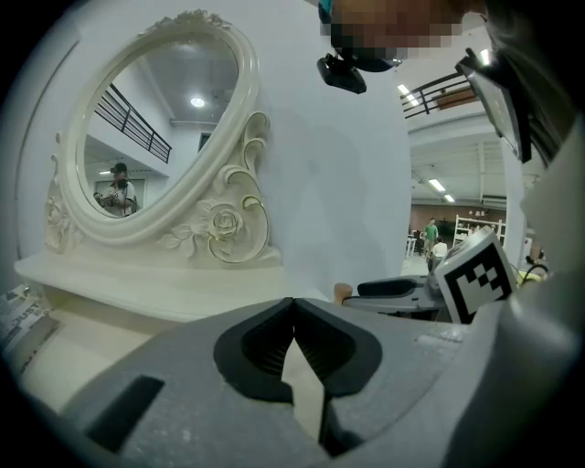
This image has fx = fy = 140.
The segment joining the surface at (293,331) and the surface at (247,209) has a length of 8.6 in.
Looking through the camera, the surface at (339,190) is about 14.9 in away.
Comparing how far the surface at (247,209) and the surface at (293,331) are from the camera, the nearer is the surface at (293,331).
